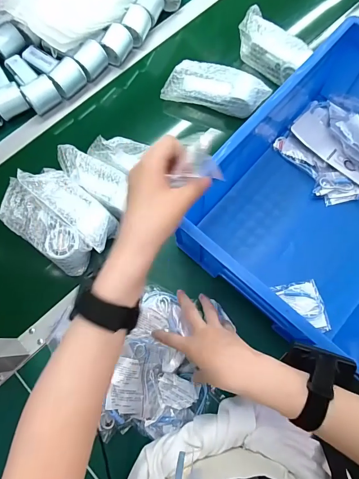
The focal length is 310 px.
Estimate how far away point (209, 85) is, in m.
0.610
